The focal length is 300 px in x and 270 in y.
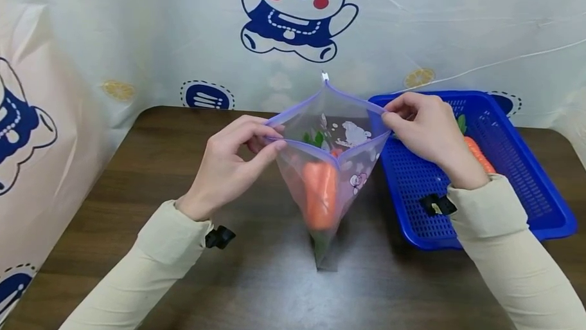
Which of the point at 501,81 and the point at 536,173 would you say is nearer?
the point at 536,173

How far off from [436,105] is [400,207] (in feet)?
0.633

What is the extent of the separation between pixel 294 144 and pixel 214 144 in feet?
0.288

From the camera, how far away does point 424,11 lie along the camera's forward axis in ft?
1.475

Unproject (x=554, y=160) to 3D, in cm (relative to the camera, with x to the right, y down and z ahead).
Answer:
(58.5, -1.1, 61.8)

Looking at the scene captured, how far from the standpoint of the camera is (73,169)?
1.906 ft

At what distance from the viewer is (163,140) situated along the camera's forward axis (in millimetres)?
703

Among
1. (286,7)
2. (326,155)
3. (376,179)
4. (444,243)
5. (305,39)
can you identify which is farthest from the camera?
(376,179)

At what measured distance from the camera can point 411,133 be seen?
323mm

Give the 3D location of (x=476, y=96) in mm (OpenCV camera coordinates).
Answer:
(381, -158, 589)

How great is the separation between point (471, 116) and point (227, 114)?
22.48 inches

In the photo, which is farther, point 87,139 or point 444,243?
point 87,139

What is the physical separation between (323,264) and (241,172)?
26.3cm

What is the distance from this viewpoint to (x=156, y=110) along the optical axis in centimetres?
79.0

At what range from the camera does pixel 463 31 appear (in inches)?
18.58

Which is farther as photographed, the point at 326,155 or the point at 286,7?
the point at 286,7

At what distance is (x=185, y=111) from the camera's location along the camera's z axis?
777 mm

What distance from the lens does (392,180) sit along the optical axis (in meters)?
0.473

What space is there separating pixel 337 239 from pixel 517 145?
1.247 ft

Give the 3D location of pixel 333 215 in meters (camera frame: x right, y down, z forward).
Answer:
(0.061, 0.085, 0.459)

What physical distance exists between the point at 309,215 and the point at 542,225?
1.242 feet

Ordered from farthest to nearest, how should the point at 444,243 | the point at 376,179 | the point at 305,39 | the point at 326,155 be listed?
1. the point at 376,179
2. the point at 305,39
3. the point at 444,243
4. the point at 326,155

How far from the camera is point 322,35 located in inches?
20.49
